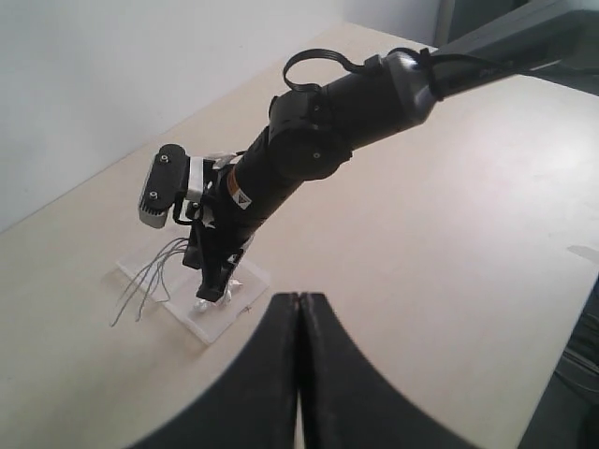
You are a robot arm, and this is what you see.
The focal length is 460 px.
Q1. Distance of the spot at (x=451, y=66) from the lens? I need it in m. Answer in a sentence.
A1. The spot at (x=451, y=66) has a depth from the camera of 0.332 metres.

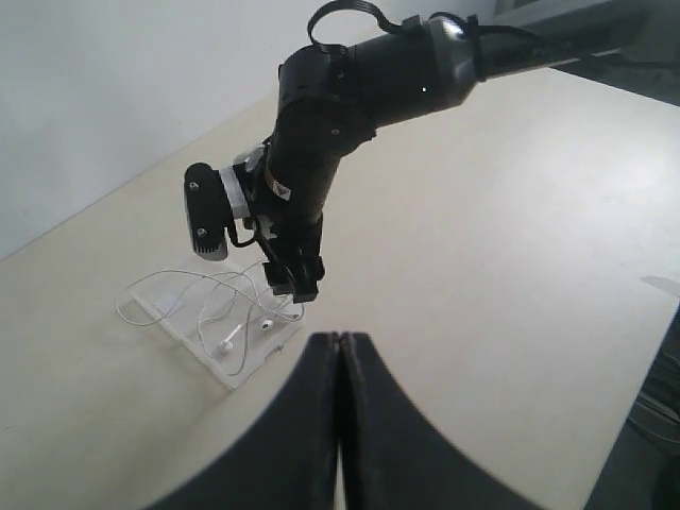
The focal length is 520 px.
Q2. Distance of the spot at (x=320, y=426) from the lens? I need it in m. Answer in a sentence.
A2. The spot at (x=320, y=426) has a depth from the camera of 0.079 metres.

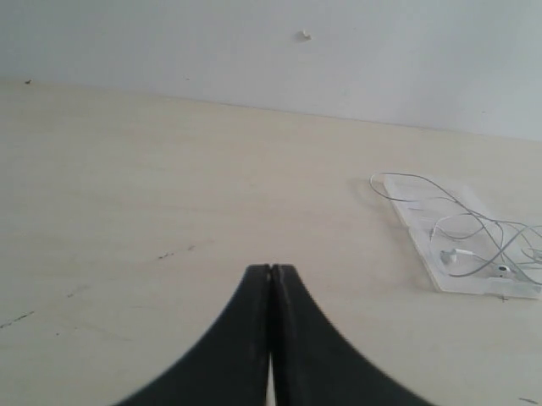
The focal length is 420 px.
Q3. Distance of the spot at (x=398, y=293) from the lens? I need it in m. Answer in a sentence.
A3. The spot at (x=398, y=293) has a depth from the camera of 0.381 metres.

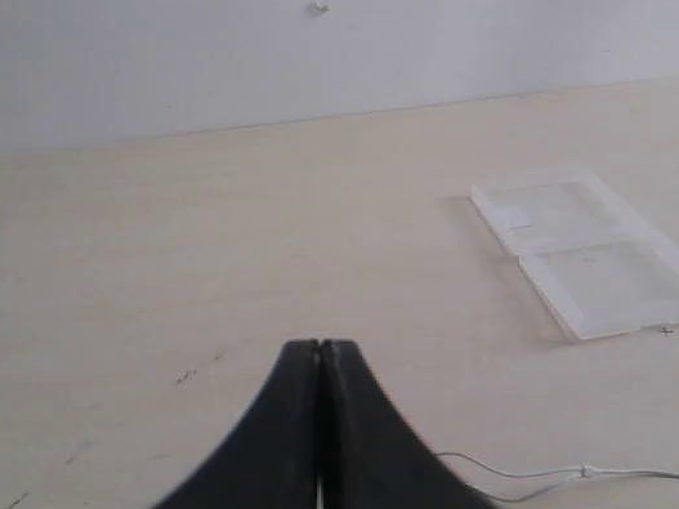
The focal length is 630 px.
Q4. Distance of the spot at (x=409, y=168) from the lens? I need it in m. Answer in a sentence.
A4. The spot at (x=409, y=168) has a depth from the camera of 0.618 metres.

